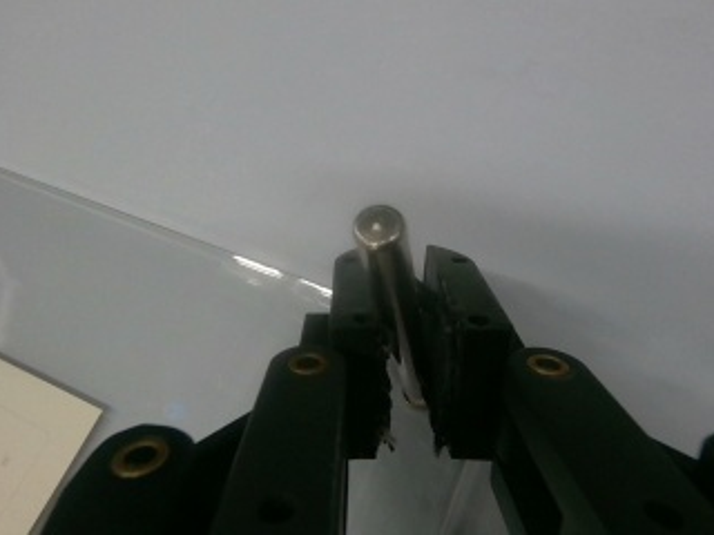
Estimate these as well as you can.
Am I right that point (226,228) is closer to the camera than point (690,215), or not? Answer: no
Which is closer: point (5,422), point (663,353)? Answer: point (663,353)
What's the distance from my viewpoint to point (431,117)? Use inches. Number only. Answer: 6.1
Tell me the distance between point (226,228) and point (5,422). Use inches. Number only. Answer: 3.2
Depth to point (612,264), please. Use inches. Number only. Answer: 4.6
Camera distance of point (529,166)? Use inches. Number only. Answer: 5.4
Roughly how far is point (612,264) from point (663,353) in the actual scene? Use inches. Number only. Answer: 0.9
